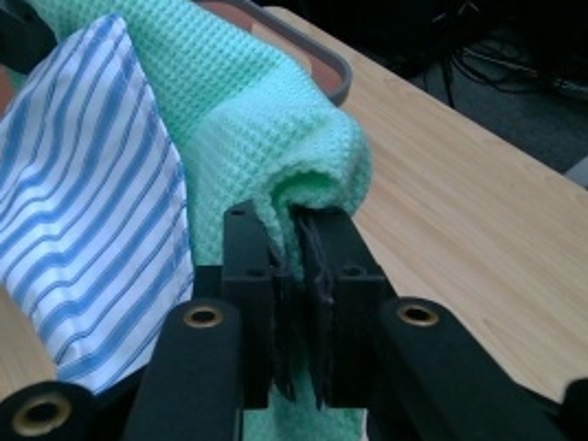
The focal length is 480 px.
[request] Tell me the distance from the viewpoint to the spot at column 492, row 317. Answer in m. A rough figure will do. Digits only.
[reply] 0.35
[request] How much distance lies between the spot at column 492, row 317 and the spot at column 369, row 235, point to point? Answer in m. A rough figure will do. Digits only.
[reply] 0.10
[request] Check which of the spot at column 209, row 200 and the spot at column 233, row 336 is farther from the camera.
[reply] spot at column 209, row 200
[request] Work out how far the spot at column 380, row 5 is from the camera's viewpoint. Answer in m. A rough figure will do. Digits only.
[reply] 1.57
[request] Please report the distance between the lens and the spot at column 73, row 183. Answer in m. A rough figure will do. Digits only.
[reply] 0.14
[request] How far is the spot at column 209, row 200 from the spot at column 461, row 60? Answer in m. A rough figure will do. Digits only.
[reply] 1.87
[request] Work out how far the spot at column 233, row 336 is from the spot at column 73, row 183. Answer in m. A rough figure will do. Digits only.
[reply] 0.10
[request] What's the distance to the spot at column 369, row 235 from the camera position? Answer in m. A rough figure will do. Digits only.
[reply] 0.38
